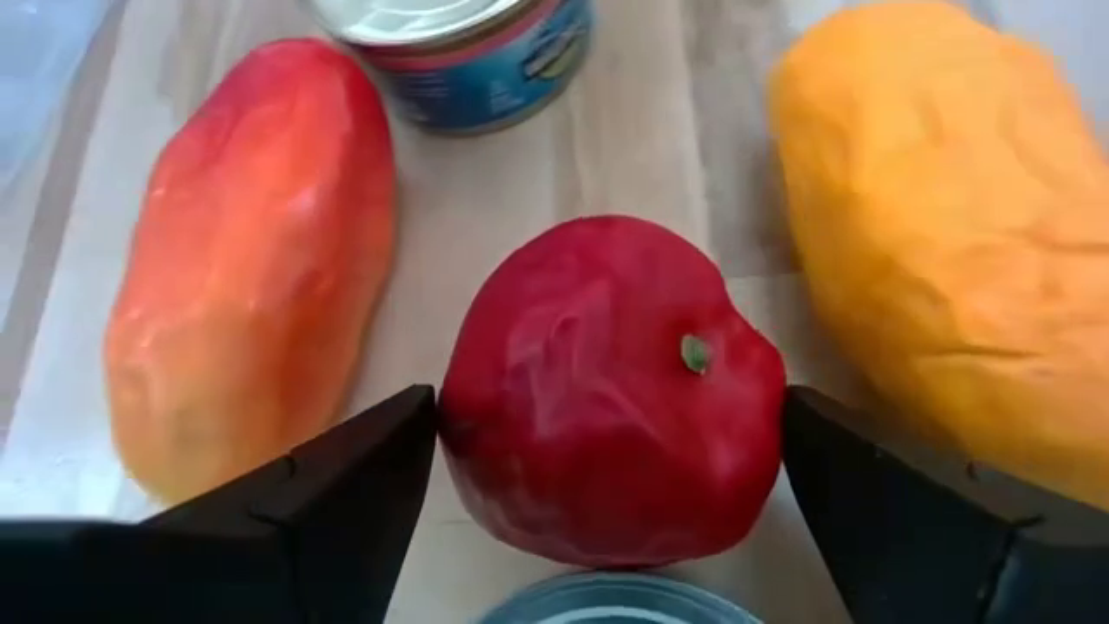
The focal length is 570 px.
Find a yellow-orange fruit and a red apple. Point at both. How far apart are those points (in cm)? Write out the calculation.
Yellow-orange fruit: at (945, 243), depth ≈ 9.9 cm
Red apple: at (605, 390), depth ≈ 8.5 cm
Offset across the image ≈ 6.6 cm
Depth offset = 9.9 − 8.5 = 1.4 cm
Total distance = √(offset across the image² + depth offset²) = √(6.6² + 1.4²) = 6.7 cm
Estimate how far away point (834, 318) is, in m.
0.12
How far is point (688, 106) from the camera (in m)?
0.17
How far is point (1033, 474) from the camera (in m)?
0.09
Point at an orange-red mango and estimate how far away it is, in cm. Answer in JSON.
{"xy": [252, 260], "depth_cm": 12.3}
